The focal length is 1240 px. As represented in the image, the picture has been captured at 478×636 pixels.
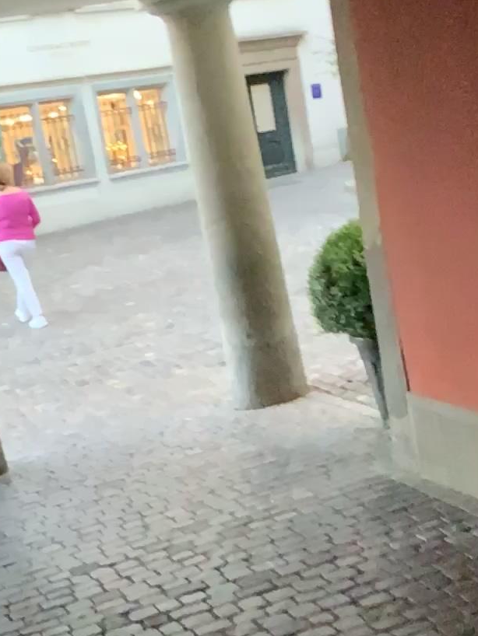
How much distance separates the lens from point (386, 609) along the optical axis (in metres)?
3.55

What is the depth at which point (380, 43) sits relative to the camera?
14.5 feet

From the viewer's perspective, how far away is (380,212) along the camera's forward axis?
185 inches

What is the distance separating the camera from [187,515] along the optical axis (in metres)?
4.85

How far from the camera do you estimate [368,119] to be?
464 cm
